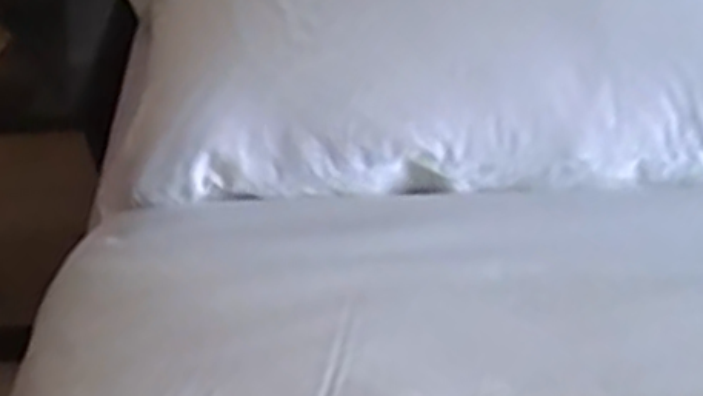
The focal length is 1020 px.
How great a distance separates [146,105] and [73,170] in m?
0.300

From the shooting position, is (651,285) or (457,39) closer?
(651,285)

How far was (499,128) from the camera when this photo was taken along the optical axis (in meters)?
0.920

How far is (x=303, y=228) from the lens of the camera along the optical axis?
36.11 inches

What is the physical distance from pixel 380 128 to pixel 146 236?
0.239 metres

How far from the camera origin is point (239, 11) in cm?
94.8

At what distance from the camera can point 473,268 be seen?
34.04 inches

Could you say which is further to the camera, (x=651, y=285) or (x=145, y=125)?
(x=145, y=125)

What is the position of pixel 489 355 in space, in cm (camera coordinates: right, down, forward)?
(10.9, 12.3, 80.1)

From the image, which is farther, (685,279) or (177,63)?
(177,63)

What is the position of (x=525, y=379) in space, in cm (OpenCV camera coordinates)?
(13.3, 13.9, 78.2)

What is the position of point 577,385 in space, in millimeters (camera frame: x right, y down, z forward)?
(173, 144, 780)

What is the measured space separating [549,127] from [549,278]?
0.143 m

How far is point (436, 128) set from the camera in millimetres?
917

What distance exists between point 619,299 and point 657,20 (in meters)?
0.274

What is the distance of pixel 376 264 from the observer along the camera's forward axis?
87.1 cm

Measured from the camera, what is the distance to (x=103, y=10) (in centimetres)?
151.3

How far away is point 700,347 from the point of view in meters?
0.797

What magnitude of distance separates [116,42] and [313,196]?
1.511 feet

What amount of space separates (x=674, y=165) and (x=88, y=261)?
1.806 ft

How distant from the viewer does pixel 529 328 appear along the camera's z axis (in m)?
0.821
